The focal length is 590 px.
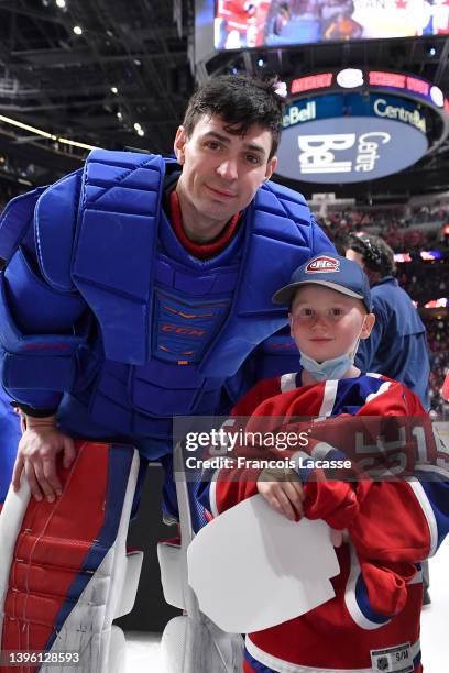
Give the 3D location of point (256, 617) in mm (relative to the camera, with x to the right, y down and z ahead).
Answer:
(46, 400, 842)

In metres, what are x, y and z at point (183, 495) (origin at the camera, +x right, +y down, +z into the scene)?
(-0.09, 0.34, 1.25)

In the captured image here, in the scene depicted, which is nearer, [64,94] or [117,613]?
[117,613]

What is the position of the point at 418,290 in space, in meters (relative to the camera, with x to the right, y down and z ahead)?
(4.22, -0.99, 12.87)

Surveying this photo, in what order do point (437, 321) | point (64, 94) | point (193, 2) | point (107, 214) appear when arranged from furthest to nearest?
point (437, 321)
point (64, 94)
point (193, 2)
point (107, 214)

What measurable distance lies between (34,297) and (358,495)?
0.85 m

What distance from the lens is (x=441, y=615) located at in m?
1.52

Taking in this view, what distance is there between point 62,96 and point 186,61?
3308mm

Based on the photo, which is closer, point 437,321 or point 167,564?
point 167,564

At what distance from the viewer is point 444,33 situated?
740 centimetres

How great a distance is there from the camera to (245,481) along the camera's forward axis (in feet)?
2.86

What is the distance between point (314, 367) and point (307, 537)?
287 mm

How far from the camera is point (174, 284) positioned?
1264 millimetres

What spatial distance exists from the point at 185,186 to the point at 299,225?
277mm

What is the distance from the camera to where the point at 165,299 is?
1276 mm

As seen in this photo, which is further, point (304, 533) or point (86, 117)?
point (86, 117)

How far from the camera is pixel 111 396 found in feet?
4.62

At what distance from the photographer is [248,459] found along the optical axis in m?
0.86

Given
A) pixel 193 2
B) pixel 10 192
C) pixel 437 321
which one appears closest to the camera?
pixel 193 2

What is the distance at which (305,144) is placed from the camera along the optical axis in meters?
9.16

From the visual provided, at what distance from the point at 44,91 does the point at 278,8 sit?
557 centimetres

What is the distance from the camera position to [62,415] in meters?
1.45

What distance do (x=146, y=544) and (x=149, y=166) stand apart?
145 cm
